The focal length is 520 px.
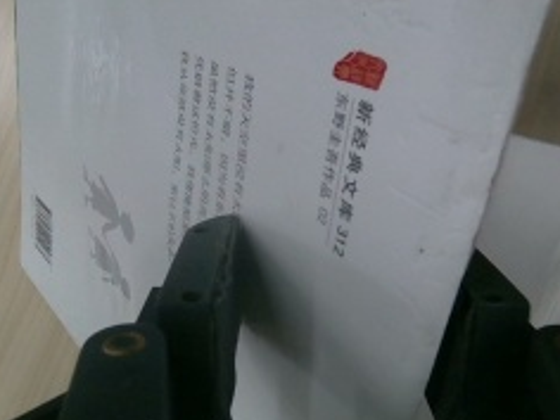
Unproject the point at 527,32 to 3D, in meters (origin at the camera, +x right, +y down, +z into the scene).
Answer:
(0.032, -0.023, 0.068)

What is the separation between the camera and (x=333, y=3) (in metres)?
0.085

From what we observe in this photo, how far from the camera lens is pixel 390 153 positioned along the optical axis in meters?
0.081

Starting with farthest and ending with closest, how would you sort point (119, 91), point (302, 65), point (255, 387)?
point (119, 91) → point (255, 387) → point (302, 65)

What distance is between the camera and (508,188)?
183 millimetres

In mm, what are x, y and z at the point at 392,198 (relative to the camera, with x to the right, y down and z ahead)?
(18, -2, 82)

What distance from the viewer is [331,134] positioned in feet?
0.290

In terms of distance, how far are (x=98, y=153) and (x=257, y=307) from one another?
0.285 ft

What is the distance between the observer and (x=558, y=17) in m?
0.245

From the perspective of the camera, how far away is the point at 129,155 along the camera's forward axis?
0.149 metres

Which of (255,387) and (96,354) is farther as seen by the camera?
(255,387)

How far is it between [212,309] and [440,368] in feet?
0.128

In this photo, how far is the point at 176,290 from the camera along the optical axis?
79 millimetres

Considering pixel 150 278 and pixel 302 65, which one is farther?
pixel 150 278

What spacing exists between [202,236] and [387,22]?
48mm

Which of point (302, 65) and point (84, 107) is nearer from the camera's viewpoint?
point (302, 65)

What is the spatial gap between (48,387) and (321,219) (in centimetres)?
23.2

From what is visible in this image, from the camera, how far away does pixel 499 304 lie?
7.6 cm

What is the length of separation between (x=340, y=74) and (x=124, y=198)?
0.300ft

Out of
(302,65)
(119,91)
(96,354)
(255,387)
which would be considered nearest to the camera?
(96,354)

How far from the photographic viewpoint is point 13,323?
27.8 cm

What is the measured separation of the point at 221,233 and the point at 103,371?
3.8 cm

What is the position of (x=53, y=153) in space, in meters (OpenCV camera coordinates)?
(-0.081, -0.020, 0.182)
